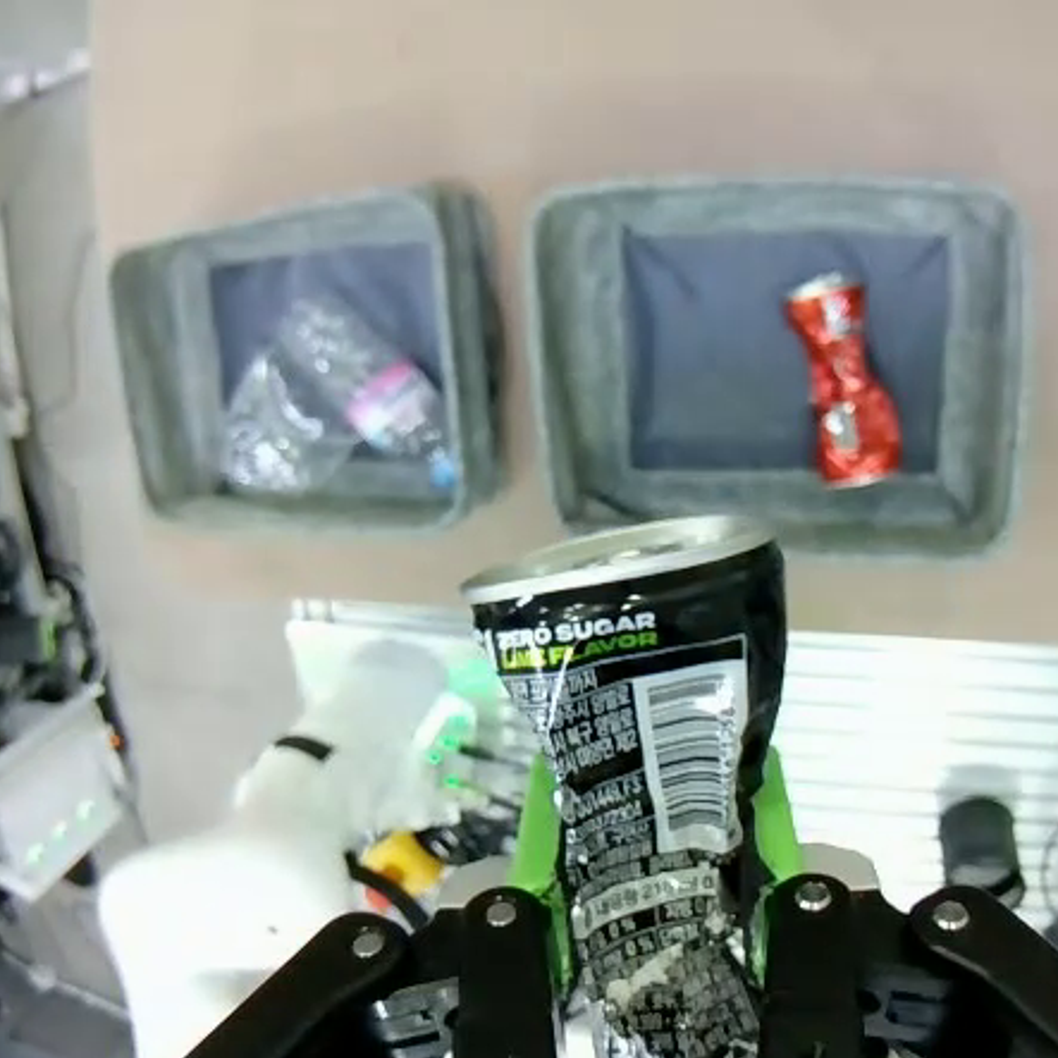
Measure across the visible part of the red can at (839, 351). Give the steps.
True size ≈ 12.8 cm
Edges: (823, 275), (867, 483)
Size in the image = √((867 - 823)² + (483 - 275)²) = 213 px
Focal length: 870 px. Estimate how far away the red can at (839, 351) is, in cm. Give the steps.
Depth = focal length · true size / size in the image = 870 · 12.8 / 213 = 52.3 cm
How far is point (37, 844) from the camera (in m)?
1.995
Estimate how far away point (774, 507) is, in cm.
58.1
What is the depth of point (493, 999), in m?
0.090
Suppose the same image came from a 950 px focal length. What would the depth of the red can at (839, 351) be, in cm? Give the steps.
Depth = focal length · true size / size in the image = 950 · 12.8 / 213 = 57.1 cm
